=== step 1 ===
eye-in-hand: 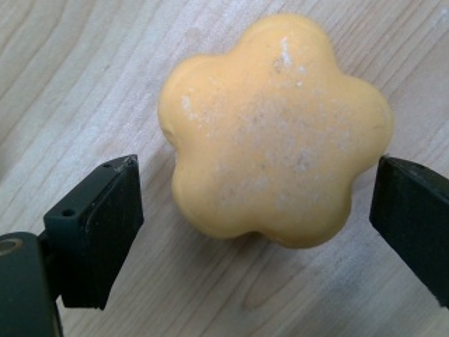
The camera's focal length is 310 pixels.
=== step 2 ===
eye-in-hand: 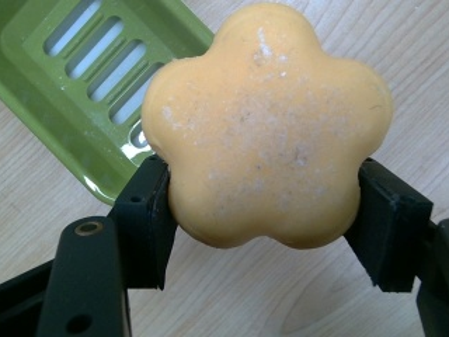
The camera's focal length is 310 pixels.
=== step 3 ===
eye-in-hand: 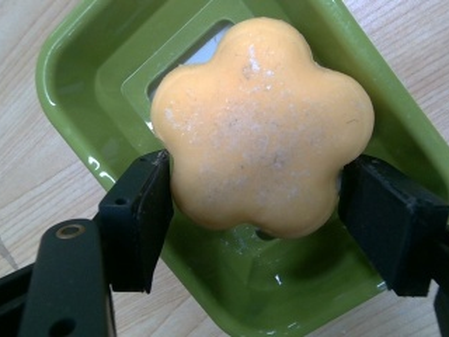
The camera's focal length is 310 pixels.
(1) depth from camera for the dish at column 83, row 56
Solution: 4.1 inches
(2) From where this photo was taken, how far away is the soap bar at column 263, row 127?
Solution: 2.9 inches
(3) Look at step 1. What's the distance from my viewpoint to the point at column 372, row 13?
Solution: 4.1 inches
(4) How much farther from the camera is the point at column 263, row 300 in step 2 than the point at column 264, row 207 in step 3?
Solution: 4.1 inches
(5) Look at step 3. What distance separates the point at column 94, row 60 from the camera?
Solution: 4.3 inches
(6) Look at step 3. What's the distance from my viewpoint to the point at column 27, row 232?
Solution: 6.1 inches
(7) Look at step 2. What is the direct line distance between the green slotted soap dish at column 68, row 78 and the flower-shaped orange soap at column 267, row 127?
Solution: 5.6 inches
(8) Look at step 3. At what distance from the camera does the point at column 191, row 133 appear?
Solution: 3.0 inches
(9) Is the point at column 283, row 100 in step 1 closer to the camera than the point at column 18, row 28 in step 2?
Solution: yes
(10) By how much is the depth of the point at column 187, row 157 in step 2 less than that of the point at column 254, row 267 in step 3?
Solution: 2.0 inches
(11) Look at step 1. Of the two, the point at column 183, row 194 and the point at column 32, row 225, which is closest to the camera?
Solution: the point at column 183, row 194
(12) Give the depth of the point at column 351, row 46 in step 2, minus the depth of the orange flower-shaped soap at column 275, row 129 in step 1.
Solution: 3.6 inches
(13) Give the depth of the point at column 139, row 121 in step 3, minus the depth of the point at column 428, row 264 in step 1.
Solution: 2.0 inches
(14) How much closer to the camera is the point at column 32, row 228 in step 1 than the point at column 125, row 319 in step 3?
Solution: 1.5 inches
